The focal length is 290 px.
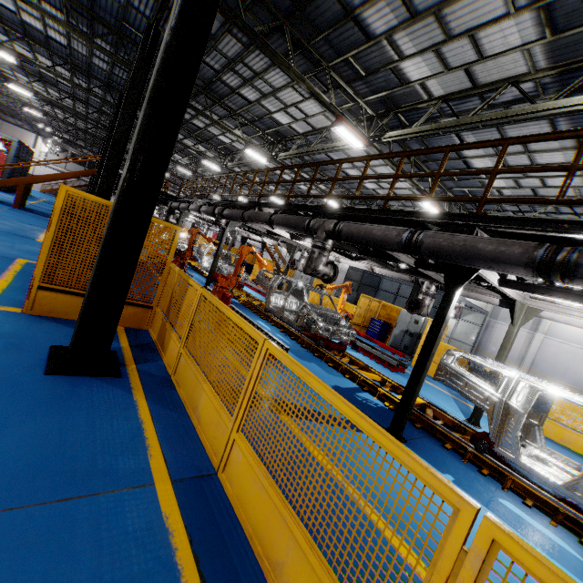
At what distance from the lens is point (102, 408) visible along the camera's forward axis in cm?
334

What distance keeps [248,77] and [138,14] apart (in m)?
4.29

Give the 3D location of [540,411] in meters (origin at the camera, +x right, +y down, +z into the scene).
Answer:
(5.10, 2.45, 5.97)

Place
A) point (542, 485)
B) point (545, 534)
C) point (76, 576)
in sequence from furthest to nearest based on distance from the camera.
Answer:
point (542, 485), point (545, 534), point (76, 576)

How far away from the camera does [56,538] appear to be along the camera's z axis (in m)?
1.96

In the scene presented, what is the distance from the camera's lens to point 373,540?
2885 millimetres

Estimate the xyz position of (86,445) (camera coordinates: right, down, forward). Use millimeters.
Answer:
(-1952, 1467, 2770)

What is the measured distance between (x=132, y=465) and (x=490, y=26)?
10744 millimetres

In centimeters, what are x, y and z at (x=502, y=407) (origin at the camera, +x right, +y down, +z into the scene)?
(369, 203, 509)

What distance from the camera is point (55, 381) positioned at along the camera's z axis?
351 cm

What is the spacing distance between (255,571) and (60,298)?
5.20 metres

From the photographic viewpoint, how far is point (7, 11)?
14094 millimetres

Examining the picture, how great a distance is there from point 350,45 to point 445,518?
11.5 m

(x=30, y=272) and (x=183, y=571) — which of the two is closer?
(x=183, y=571)

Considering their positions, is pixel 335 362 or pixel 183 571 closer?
pixel 183 571

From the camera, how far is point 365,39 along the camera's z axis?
27.7ft

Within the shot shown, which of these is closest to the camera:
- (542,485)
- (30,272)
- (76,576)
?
(76,576)

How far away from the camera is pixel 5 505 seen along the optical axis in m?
2.05

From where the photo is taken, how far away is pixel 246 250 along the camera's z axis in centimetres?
988

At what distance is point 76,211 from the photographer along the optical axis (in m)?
5.14

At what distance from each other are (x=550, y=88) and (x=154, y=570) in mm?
12355

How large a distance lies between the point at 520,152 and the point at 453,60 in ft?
16.4

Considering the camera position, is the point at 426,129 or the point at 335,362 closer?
the point at 335,362
